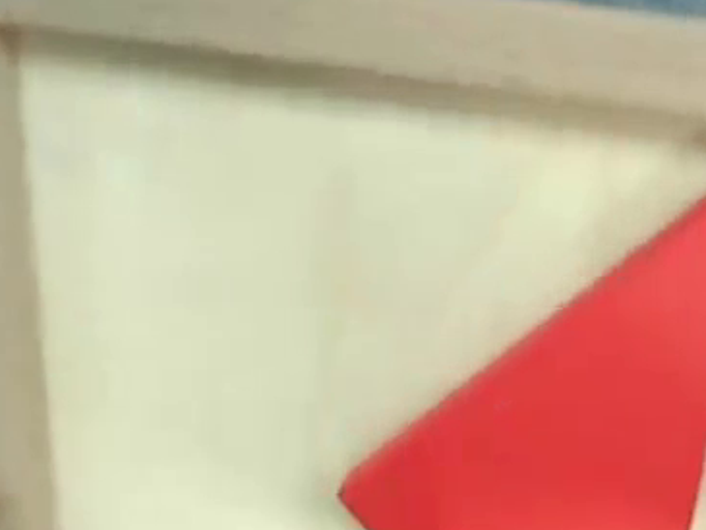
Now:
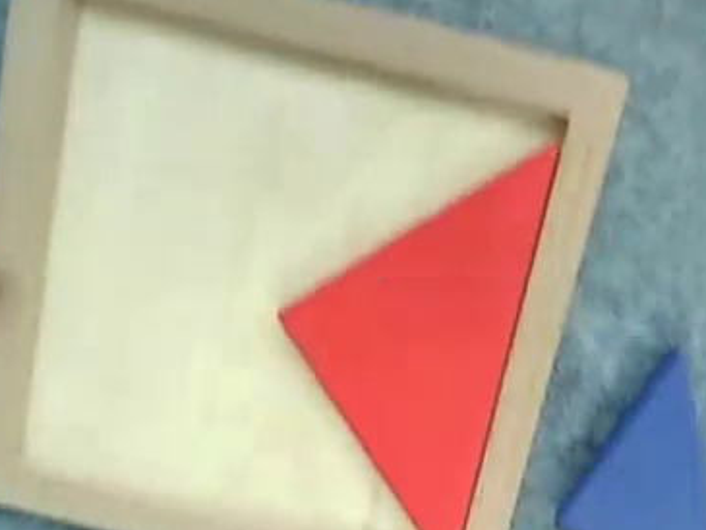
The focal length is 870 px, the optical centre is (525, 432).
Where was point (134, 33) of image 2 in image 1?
[106, 86]
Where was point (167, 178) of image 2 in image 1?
[198, 308]
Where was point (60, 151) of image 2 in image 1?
[29, 285]
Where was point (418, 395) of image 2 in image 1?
out of view
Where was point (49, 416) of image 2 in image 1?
out of view
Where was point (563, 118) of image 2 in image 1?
out of view
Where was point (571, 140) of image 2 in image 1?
out of view
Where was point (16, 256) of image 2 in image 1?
out of view
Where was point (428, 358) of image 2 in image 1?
out of view
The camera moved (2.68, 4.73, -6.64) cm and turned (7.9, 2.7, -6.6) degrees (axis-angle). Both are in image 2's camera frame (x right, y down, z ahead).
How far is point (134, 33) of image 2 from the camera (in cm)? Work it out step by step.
In image 1: (106, 86)
Lens distortion: small
Without the rotation = (106, 86) rotated by (-7.9, -2.7, 6.6) degrees = (111, 166)
Parallax in y = 166 - 33 = 133 px
Pixels from centre = 166 - 432 = -266 px
Depth = (focal length * move down - pixels from centre * move ahead) / parallax = (870 * 4.73 - (-266) * (-6.64)) / 133 = (4115.1 - 1766.24) / 133 = 2348.86 / 133 = 17.7 cm
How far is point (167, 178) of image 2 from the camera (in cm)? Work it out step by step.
In image 1: (198, 308)
Lens distortion: small
Without the rotation = (198, 308) rotated by (-7.9, -2.7, 6.6) degrees = (165, 388)
Parallax in y = 388 - 178 = 210 px
Pixels from centre = 388 - 432 = -44 px
Depth = (focal length * move down - pixels from centre * move ahead) / parallax = (870 * 4.73 - (-44) * (-6.64)) / 210 = (4115.1 - 292.16) / 210 = 3822.94 / 210 = 18.2 cm
